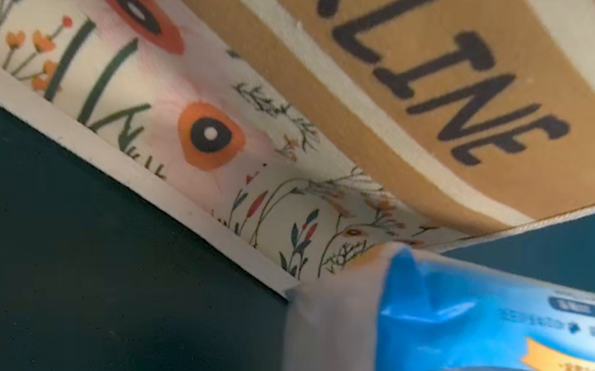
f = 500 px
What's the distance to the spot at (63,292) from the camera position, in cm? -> 16.4 centimetres
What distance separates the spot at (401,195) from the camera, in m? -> 0.202 metres
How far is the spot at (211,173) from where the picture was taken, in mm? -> 208 millimetres
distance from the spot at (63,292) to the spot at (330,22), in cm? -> 11.6 centimetres
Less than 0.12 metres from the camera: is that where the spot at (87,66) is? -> Nope
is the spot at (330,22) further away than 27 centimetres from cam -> Nope
